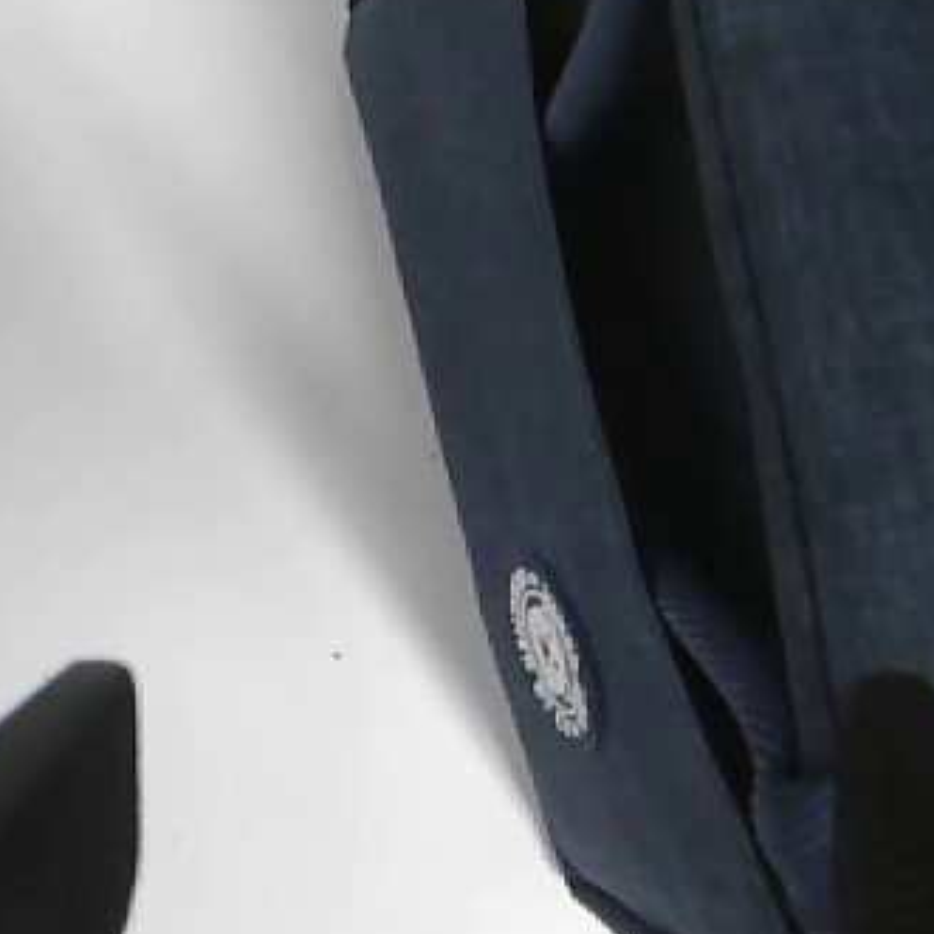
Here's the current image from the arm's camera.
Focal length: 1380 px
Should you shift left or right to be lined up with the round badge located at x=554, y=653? right
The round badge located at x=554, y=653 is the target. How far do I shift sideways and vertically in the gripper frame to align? right 1.1 centimetres / down 4.4 centimetres
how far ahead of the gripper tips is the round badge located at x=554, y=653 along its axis 8.7 centimetres
